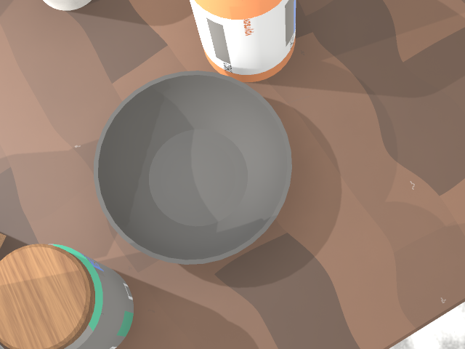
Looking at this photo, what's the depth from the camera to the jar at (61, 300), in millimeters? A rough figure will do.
418 mm.
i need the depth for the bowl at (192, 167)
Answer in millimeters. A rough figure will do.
543 mm.
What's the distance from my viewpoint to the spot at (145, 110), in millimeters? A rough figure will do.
534 mm.
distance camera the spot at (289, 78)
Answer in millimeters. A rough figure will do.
557 mm.
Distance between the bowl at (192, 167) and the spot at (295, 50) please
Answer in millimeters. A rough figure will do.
113 mm.
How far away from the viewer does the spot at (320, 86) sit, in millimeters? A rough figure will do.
554 mm.
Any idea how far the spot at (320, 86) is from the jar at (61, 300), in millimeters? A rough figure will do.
243 mm.
